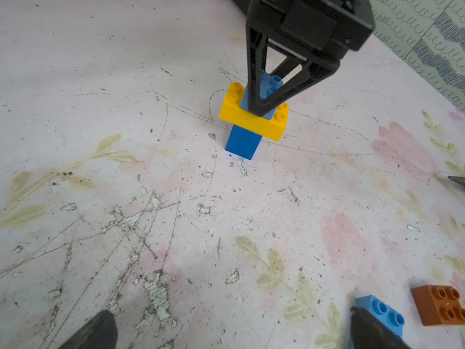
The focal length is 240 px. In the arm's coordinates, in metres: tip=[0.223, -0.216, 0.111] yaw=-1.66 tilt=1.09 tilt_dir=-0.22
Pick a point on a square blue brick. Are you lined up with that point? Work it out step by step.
Square blue brick: pixel (242, 144)
Going straight down, the gripper lands at: (199, 342)
Gap right in the image ≈ 0.029 m
Gap up in the image ≈ 0.169 m
Image right, in the arm's axes = (cos(yaw), sin(yaw)) = (cos(-1.66), sin(-1.66)) = (-0.089, -0.996)
Image up, in the arm's axes = (-sin(yaw), cos(yaw)) = (0.996, -0.089)
Move = gap right · image right + gap up · image up = 0.029 · (-0.089, -0.996) + 0.169 · (0.996, -0.089) = (0.166, -0.044) m
Target = tip + move = (0.223, -0.216) + (0.166, -0.044) = (0.389, -0.260) m
Distance to move = √(0.166² + (-0.044)²) = 0.172 m
Lined up (within 0.02 m)? 0.172 ≥ 0.02, so no
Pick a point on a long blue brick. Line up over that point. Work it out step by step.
Long blue brick: pixel (384, 312)
Going straight down, the gripper lands at: (199, 342)
Gap right in the image ≈ 0.149 m
Gap up in the image ≈ 0.020 m
Image right, in the arm's axes = (cos(yaw), sin(yaw)) = (cos(-1.66), sin(-1.66)) = (-0.089, -0.996)
Image up, in the arm's axes = (-sin(yaw), cos(yaw)) = (0.996, -0.089)
Move = gap right · image right + gap up · image up = 0.149 · (-0.089, -0.996) + 0.020 · (0.996, -0.089) = (0.007, -0.150) m
Target = tip + move = (0.223, -0.216) + (0.007, -0.150) = (0.230, -0.366) m
Distance to move = √(0.007² + (-0.150)²) = 0.150 m
Already lined up (within 0.02 m)? 0.150 ≥ 0.02, so no
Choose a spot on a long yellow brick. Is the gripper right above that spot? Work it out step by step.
Long yellow brick: pixel (252, 121)
Going straight down, the gripper lands at: (199, 342)
Gap right in the image ≈ 0.029 m
Gap up in the image ≈ 0.166 m
Image right, in the arm's axes = (cos(yaw), sin(yaw)) = (cos(-1.66), sin(-1.66)) = (-0.089, -0.996)
Image up, in the arm's axes = (-sin(yaw), cos(yaw)) = (0.996, -0.089)
Move = gap right · image right + gap up · image up = 0.029 · (-0.089, -0.996) + 0.166 · (0.996, -0.089) = (0.163, -0.044) m
Target = tip + move = (0.223, -0.216) + (0.163, -0.044) = (0.386, -0.260) m
Distance to move = √(0.163² + (-0.044)²) = 0.169 m
Lined up (within 0.02 m)? 0.169 ≥ 0.02, so no
